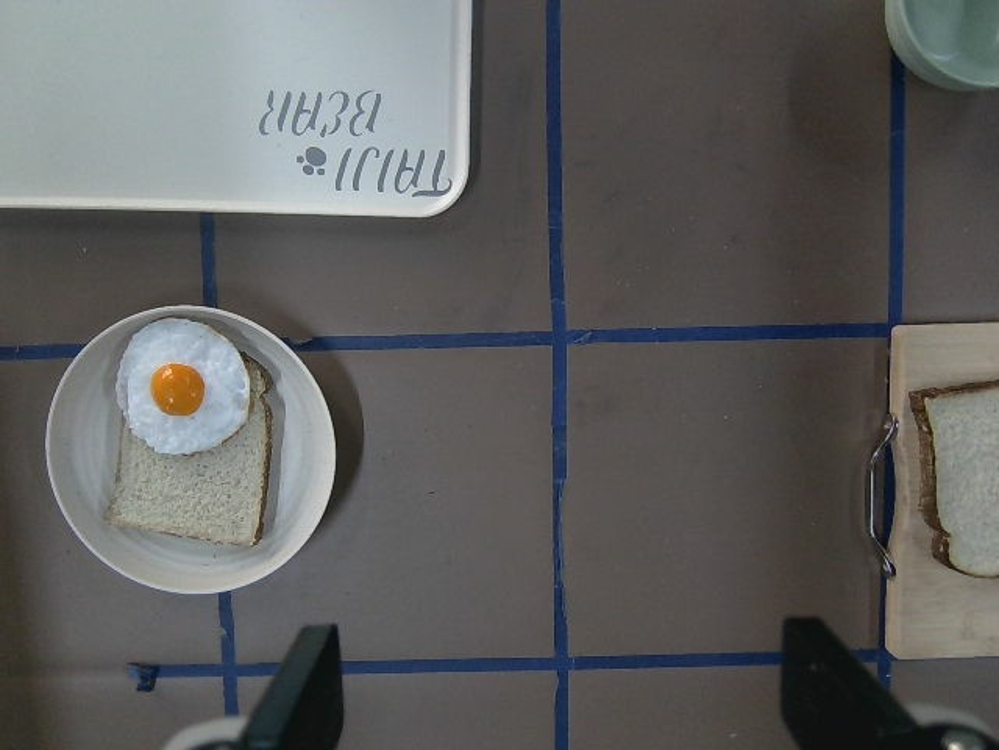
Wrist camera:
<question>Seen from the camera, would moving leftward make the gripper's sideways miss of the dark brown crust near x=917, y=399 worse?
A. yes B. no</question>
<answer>A</answer>
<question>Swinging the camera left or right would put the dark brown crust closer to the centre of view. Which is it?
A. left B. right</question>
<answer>B</answer>
